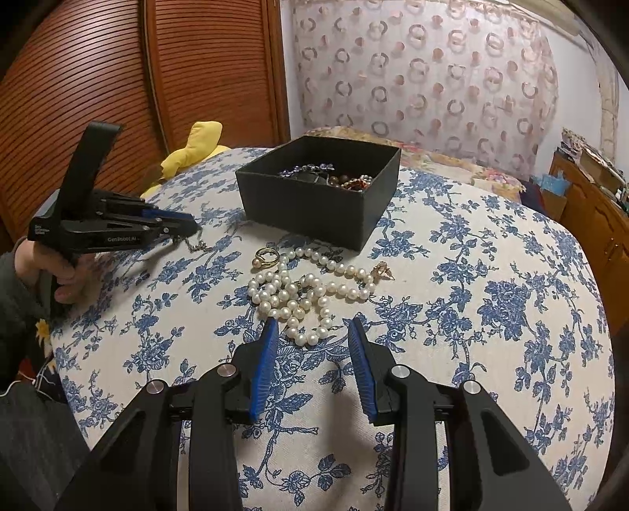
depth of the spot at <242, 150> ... 44.3 cm.
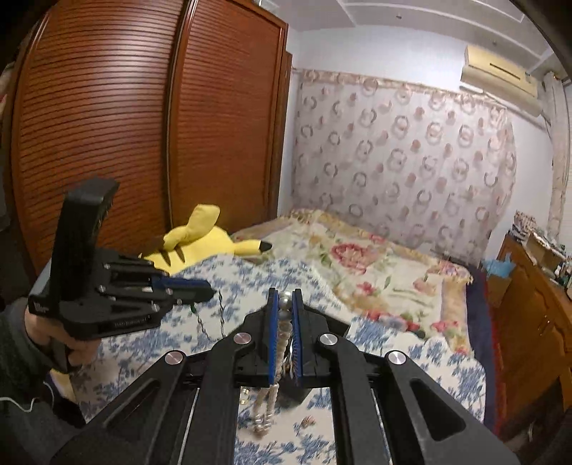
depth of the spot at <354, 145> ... 191.4 cm.
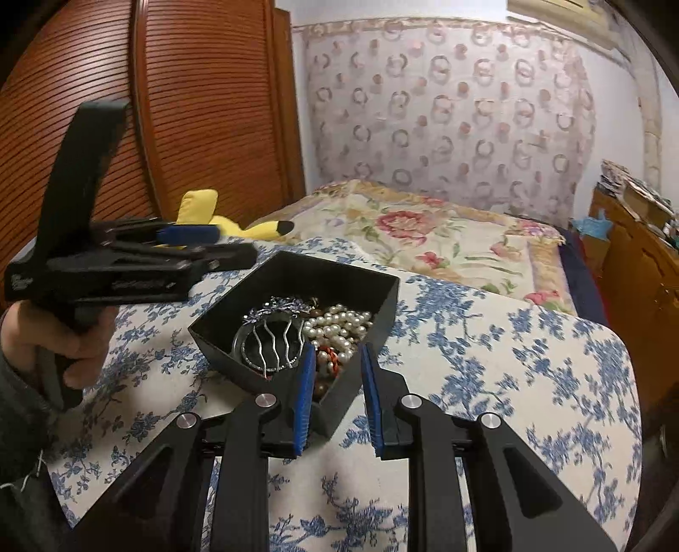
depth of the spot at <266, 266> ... 25.0 cm.
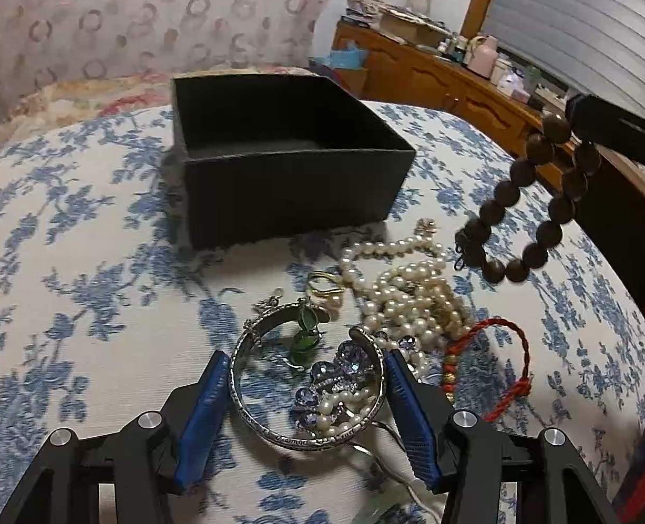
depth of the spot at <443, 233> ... 22.6 cm.
